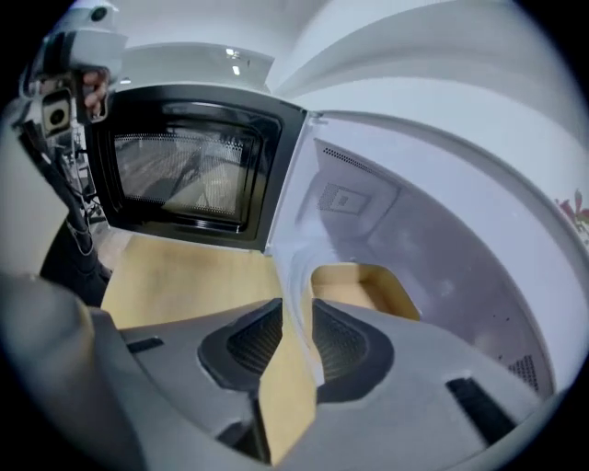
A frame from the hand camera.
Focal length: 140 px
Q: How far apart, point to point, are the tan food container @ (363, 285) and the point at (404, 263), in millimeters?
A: The vector from the tan food container @ (363, 285) to the point at (404, 263) has a length of 160 mm.
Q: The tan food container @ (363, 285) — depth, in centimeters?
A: The tan food container @ (363, 285) sits 21.9 cm from the camera.
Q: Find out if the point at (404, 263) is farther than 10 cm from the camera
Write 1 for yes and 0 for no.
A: 1
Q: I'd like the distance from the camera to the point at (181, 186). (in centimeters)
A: In camera coordinates, the point at (181, 186) has a depth of 17.2 cm.
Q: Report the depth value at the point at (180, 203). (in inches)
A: The camera sees the point at (180, 203) at a depth of 7.4 in.
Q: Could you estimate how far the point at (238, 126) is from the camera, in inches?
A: Along the camera's viewing axis, the point at (238, 126) is 5.2 in out.
